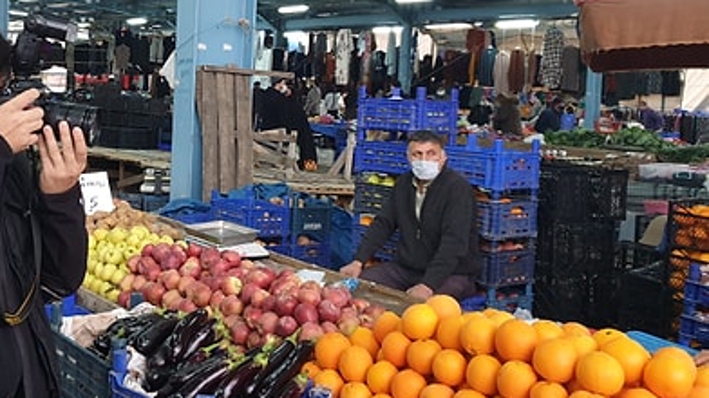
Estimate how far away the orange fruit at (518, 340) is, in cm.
227.3
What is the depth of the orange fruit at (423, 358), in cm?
245.9
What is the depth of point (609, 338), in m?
2.326
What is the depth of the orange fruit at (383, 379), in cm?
249.8
